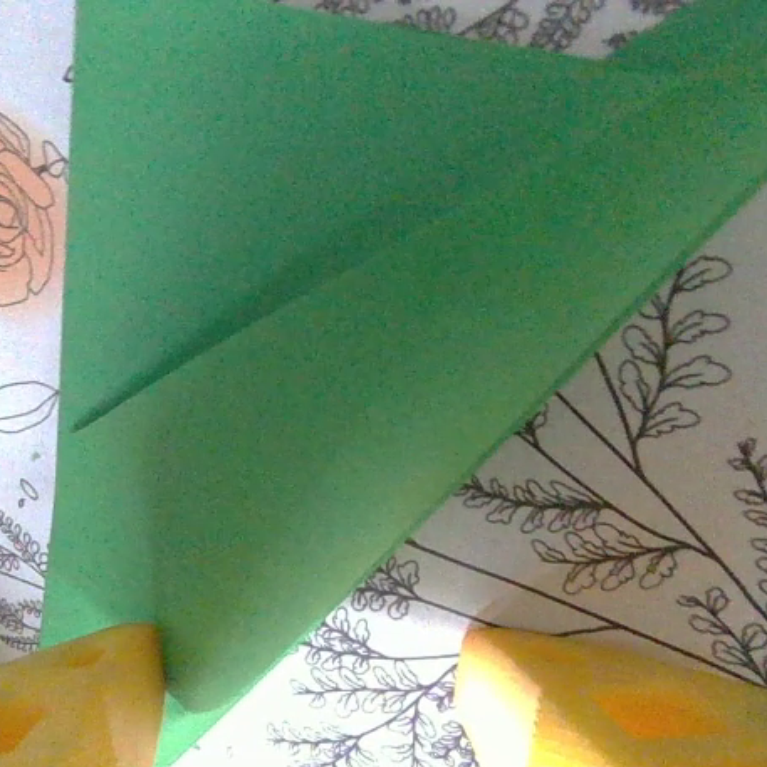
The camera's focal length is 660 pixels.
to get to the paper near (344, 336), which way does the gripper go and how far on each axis Right by 2 millimetres; up by 45 millimetres; forward by 6 millimetres
